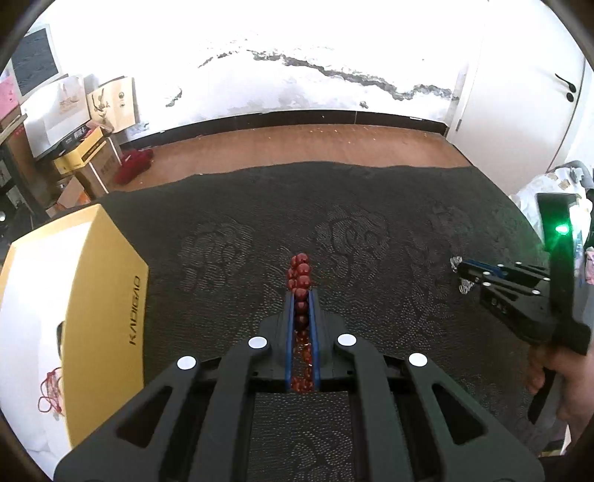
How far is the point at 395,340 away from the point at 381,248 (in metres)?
0.107

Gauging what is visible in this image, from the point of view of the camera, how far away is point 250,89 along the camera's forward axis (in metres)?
1.116

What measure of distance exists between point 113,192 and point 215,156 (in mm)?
908

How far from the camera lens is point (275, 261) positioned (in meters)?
0.239

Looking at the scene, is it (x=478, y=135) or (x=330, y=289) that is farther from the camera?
(x=478, y=135)

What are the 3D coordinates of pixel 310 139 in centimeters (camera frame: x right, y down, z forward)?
(7.5, -59.5, 124.1)

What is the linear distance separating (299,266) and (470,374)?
0.719 ft

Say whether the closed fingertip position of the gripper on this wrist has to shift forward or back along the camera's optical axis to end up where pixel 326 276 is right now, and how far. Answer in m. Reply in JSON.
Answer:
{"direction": "forward", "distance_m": 0.099}

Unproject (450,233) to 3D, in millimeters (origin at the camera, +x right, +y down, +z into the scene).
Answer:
(213, -10, 266)

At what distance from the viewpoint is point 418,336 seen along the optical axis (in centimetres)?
18.8

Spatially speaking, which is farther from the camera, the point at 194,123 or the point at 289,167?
the point at 194,123

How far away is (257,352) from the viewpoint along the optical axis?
0.241ft

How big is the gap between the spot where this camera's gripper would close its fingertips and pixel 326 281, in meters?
0.099

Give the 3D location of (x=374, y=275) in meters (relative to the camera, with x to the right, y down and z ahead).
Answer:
(0.082, 0.037, 0.230)

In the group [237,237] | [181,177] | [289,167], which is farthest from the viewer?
[181,177]

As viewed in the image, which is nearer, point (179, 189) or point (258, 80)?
point (179, 189)

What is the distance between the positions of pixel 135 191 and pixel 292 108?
1.228 metres

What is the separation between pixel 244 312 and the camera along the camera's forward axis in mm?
204

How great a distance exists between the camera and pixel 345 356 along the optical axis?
0.073 meters

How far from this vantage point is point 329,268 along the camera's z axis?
23.4 cm

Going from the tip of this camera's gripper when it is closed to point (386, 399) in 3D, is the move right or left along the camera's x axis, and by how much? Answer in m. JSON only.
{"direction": "right", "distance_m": 0.025}

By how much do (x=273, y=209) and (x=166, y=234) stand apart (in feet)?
0.476

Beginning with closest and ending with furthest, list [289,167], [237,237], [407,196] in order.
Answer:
[237,237] → [407,196] → [289,167]

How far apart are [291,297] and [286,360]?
4.3 centimetres

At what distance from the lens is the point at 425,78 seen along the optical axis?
108.4cm

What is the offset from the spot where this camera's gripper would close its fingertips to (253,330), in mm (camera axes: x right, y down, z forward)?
(-41, 48, 64)

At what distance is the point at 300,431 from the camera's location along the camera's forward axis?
139 mm
